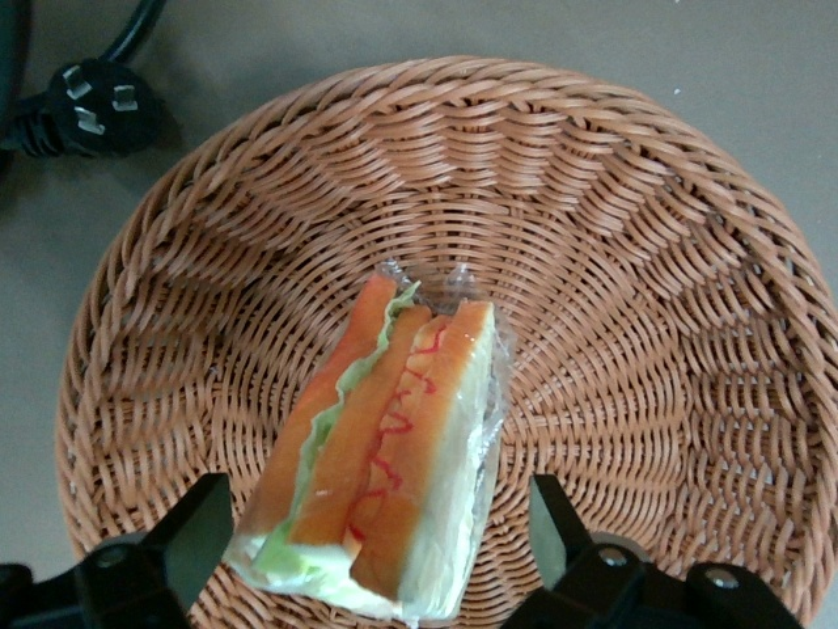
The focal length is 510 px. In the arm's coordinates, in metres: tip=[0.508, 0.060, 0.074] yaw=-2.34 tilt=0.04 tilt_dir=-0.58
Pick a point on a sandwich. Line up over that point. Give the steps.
Sandwich: pixel (380, 452)
Where the gripper would land: (384, 484)
Offset right in the picture ≈ 0.002 m
Offset up in the picture ≈ 0.024 m
Picture right, in the arm's axes = (cos(yaw), sin(yaw)) = (cos(-2.34), sin(-2.34)) = (-0.696, -0.718)
Picture up, in the arm's axes = (-sin(yaw), cos(yaw)) = (0.718, -0.696)
Move = offset right · picture right + offset up · picture up = 0.002 · (-0.696, -0.718) + 0.024 · (0.718, -0.696) = (0.016, -0.018) m
Goal = tip + move = (0.508, 0.060) + (0.016, -0.018) = (0.524, 0.042) m
Distance to move = √(0.016² + (-0.018)²) = 0.024 m
Lined up to begin with (within 0.02 m)? 0.024 ≥ 0.02, so no
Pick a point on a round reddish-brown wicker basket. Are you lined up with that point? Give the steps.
Round reddish-brown wicker basket: pixel (655, 262)
Where the gripper would land: (384, 484)
Offset right in the picture ≈ 0.107 m
Offset up in the picture ≈ 0.069 m
Picture right, in the arm's axes = (cos(yaw), sin(yaw)) = (cos(-2.34), sin(-2.34)) = (-0.696, -0.718)
Picture up, in the arm's axes = (-sin(yaw), cos(yaw)) = (0.718, -0.696)
Move = offset right · picture right + offset up · picture up = 0.107 · (-0.696, -0.718) + 0.069 · (0.718, -0.696) = (-0.025, -0.125) m
Goal = tip + move = (0.508, 0.060) + (-0.025, -0.125) = (0.483, -0.065) m
Distance to move = √((-0.025)² + (-0.125)²) = 0.127 m
Lined up (within 0.02 m)? 0.127 ≥ 0.02, so no
